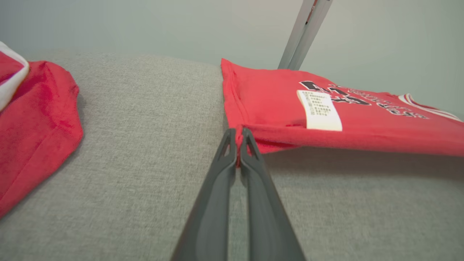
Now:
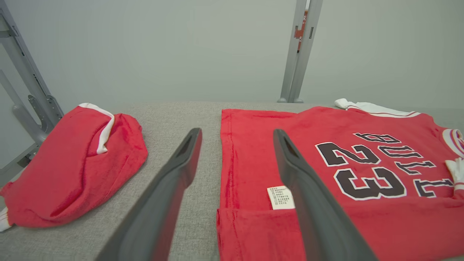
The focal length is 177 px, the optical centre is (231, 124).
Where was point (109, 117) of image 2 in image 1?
[20, 65]
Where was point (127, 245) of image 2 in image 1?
on the gripper
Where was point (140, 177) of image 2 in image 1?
[62, 179]
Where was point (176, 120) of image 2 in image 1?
[141, 82]
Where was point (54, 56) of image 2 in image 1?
out of view
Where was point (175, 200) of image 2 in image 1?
on the gripper
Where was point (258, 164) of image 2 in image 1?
hidden
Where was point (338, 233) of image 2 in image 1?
on the gripper
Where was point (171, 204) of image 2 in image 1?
on the gripper
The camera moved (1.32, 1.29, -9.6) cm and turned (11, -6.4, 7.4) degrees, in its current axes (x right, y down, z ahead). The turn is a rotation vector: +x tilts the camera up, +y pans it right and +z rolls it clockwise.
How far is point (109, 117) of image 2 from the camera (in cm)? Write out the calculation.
Match in image 1: (20, 65)
Lens distortion: too large to triangulate
Depth ≈ 26.5 cm
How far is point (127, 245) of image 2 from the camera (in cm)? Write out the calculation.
Match in image 1: it moves with the camera, so can't triangulate
Depth ≈ 5.0 cm
